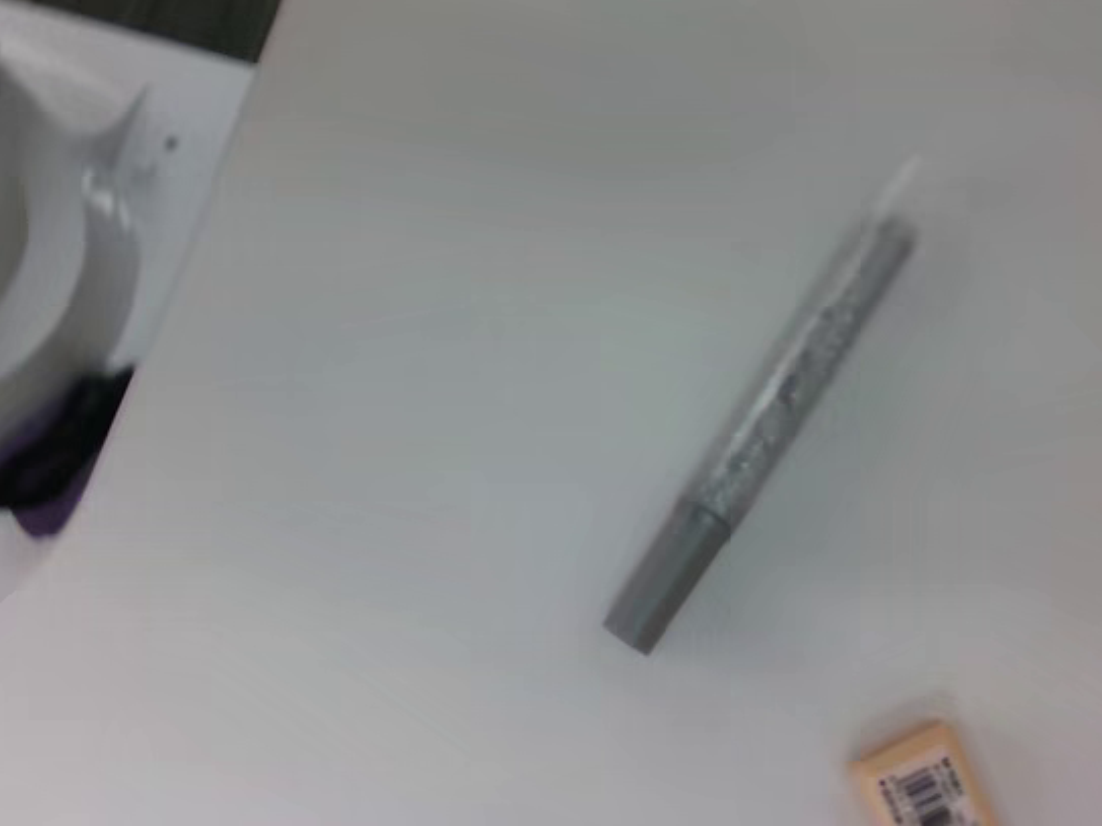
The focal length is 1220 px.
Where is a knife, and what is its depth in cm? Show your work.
Pixel: (772, 421)
Opposite edges: (627, 642), (898, 211)
Size in pixels = √((898 − 627)² + (642 − 211)²) = 509 px
Actual size ≈ 11.9 cm
Depth = focal length × actual size / size in pixels = 1220 × 11.9 / 509 = 28.5 cm
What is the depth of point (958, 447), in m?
0.281
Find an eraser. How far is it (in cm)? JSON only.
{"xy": [926, 780], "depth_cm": 25.9}
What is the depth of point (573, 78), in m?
0.298
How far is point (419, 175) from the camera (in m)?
0.290
